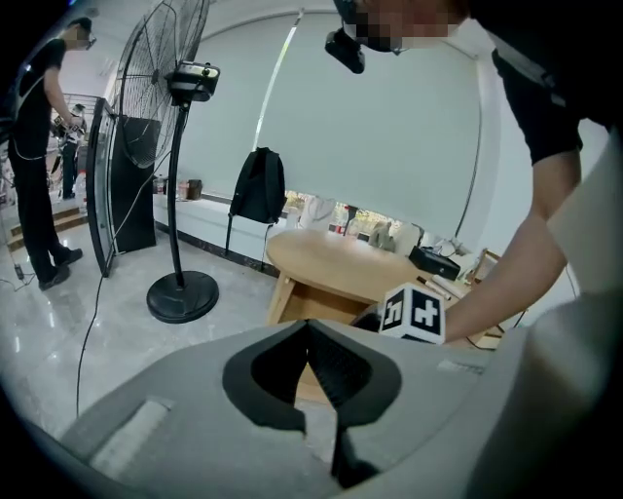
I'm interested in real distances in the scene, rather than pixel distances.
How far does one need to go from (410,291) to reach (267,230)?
3.007 feet

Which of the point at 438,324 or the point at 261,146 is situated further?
the point at 261,146

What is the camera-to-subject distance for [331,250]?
570 millimetres

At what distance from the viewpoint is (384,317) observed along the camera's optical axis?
0.19 metres

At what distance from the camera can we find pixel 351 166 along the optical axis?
931 mm

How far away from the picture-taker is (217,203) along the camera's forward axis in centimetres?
127.2

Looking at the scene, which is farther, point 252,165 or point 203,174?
point 203,174

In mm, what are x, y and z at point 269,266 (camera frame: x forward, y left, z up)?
(1077, 311, -148)

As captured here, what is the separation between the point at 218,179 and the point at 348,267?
138.1 cm

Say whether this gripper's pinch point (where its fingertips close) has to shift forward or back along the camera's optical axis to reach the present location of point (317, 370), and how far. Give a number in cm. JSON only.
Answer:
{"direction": "back", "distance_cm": 2.5}

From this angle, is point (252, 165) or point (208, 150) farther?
point (208, 150)

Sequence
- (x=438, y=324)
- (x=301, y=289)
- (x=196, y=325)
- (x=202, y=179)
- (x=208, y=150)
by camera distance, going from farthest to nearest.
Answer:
(x=202, y=179) > (x=208, y=150) > (x=196, y=325) > (x=301, y=289) > (x=438, y=324)

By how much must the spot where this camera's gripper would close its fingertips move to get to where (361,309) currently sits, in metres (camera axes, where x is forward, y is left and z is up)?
(0.293, -0.144, -0.132)

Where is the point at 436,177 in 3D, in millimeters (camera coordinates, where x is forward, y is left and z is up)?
(830, -933, 511)

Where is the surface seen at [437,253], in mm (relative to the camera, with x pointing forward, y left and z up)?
(869, -919, -51)

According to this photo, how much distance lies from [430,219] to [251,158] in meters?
1.36

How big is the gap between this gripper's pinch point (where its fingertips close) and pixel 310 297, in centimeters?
34.0

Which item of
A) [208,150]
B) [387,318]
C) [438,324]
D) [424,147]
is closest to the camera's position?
[438,324]

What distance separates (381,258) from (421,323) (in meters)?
0.53

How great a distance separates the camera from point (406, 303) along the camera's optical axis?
150mm

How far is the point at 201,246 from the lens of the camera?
1.16 metres

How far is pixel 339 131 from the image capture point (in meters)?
0.87

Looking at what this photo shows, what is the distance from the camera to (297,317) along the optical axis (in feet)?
1.22

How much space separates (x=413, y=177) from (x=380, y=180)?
25.5 cm

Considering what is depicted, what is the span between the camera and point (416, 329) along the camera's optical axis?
0.422 ft

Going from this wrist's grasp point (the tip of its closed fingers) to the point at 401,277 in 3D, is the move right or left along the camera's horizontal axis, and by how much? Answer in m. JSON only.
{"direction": "right", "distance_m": 0.326}

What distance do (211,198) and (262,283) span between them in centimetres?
107.5
